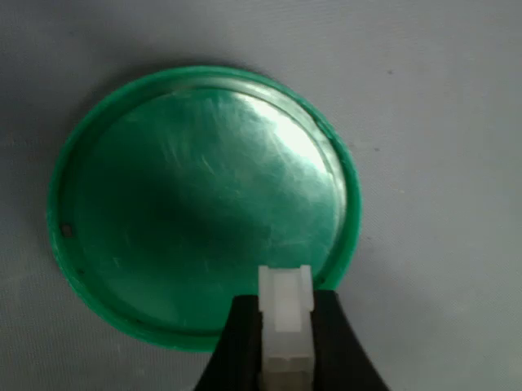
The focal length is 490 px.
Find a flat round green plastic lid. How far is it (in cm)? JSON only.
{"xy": [204, 203], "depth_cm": 14.3}
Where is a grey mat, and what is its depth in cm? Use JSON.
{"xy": [440, 121], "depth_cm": 14.7}
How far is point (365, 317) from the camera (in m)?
0.170
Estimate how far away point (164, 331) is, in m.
0.156
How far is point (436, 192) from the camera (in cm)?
15.6
